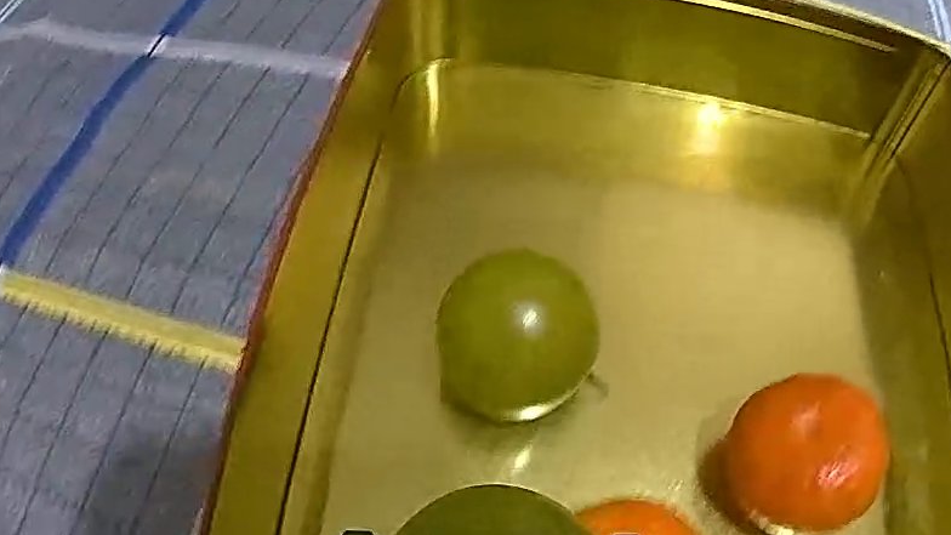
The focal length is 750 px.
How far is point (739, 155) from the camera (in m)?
0.222
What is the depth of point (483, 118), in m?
0.223
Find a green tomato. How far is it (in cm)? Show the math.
Location: (514, 318)
Edge pixels: (507, 250), (527, 419)
Size in the image = sqrt((527 - 507)^2 + (419 - 250)^2) = 170 px
Actual size: about 3.7 cm
Depth = focal length * actual size / size in the image = 750 * 3.7 / 170 = 16.3 cm
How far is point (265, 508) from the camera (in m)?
0.146
